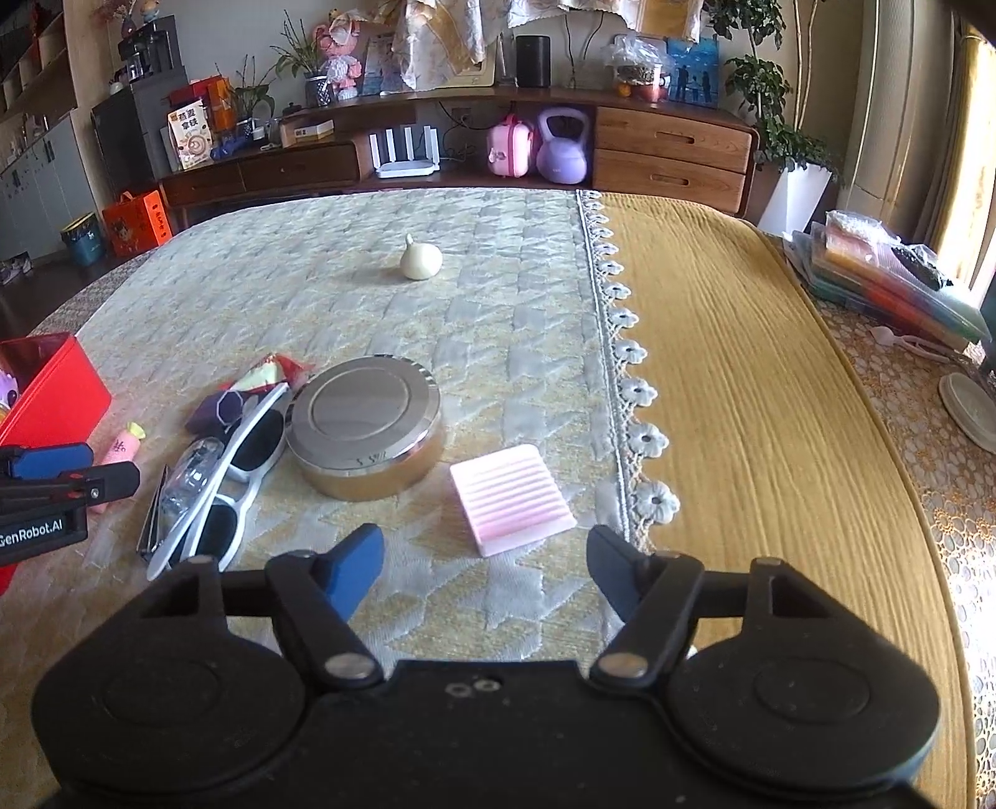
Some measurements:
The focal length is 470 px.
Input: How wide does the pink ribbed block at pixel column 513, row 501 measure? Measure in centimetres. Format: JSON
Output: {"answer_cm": 4}
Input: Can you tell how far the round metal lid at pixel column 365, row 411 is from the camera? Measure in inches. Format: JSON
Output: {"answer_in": 8}
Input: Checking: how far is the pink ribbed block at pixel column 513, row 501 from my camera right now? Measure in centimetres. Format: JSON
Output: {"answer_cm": 19}
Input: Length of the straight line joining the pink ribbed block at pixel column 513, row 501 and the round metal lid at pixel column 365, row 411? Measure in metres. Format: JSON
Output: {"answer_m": 0.08}
